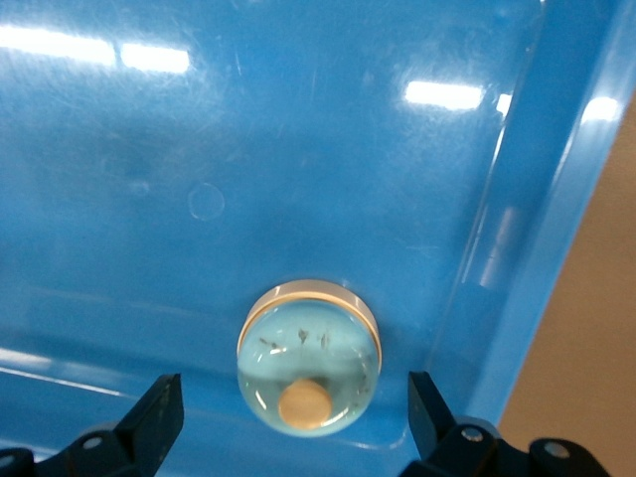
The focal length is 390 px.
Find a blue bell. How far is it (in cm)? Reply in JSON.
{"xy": [309, 356], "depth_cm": 14.2}
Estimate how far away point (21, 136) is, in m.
0.16
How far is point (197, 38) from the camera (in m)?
0.15
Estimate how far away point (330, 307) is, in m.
0.15
